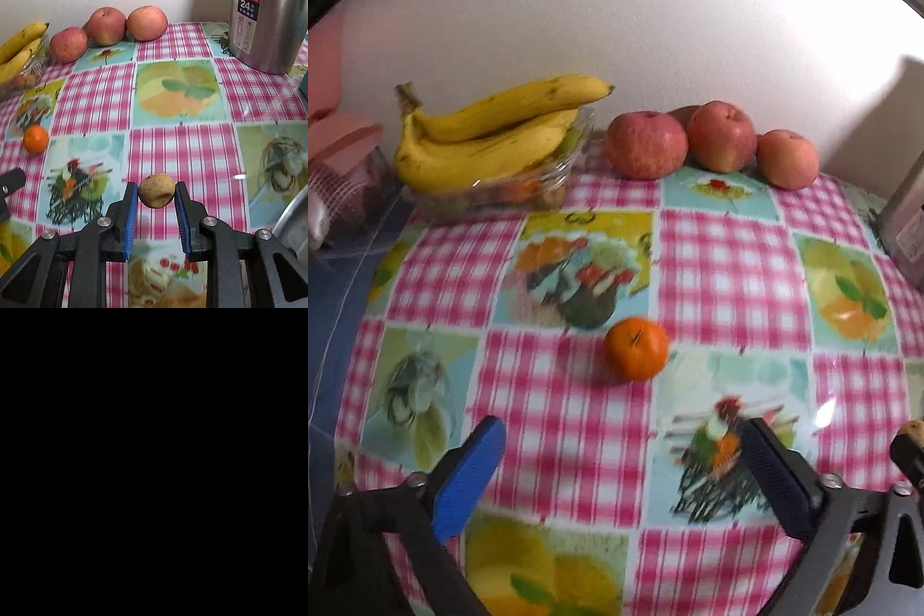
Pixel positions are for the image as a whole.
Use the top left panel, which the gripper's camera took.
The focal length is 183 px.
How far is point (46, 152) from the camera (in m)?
0.225
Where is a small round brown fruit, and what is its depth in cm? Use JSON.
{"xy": [157, 194], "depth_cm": 11.2}
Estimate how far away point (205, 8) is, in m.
0.288
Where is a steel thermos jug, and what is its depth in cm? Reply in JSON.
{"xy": [273, 4], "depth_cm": 14.0}
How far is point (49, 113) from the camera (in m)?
0.256
